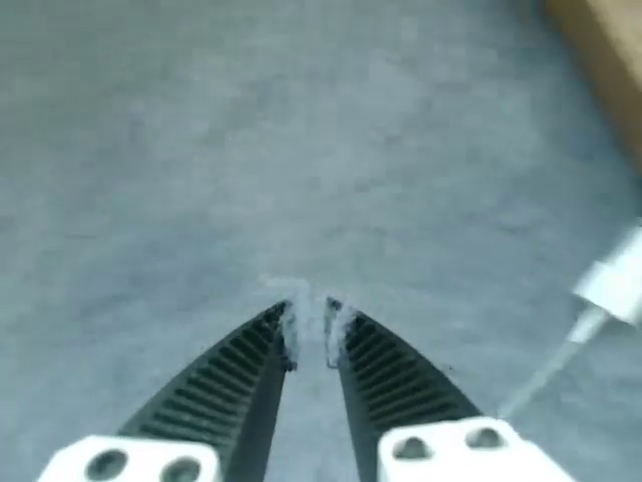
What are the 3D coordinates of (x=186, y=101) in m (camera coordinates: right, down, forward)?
(-0.077, -0.079, 0.260)

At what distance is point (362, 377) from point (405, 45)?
180 millimetres

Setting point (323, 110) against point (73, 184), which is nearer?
point (323, 110)

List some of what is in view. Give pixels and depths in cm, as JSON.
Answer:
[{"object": "box", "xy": [602, 51], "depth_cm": 18.8}]

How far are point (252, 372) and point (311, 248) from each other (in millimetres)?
136

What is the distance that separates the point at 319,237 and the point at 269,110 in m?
0.074

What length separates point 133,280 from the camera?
0.266 metres

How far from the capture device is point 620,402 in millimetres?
193

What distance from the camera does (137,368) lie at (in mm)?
263

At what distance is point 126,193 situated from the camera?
10.59 inches

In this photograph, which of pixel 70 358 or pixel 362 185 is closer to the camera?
pixel 362 185

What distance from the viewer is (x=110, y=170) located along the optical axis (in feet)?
0.895

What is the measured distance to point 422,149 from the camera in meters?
0.220

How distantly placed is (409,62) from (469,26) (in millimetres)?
31

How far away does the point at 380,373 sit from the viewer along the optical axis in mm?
100

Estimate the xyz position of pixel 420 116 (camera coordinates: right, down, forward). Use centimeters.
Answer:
(4.9, -6.0, 22.1)

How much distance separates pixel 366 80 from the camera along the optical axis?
0.230 metres

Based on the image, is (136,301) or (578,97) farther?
(136,301)
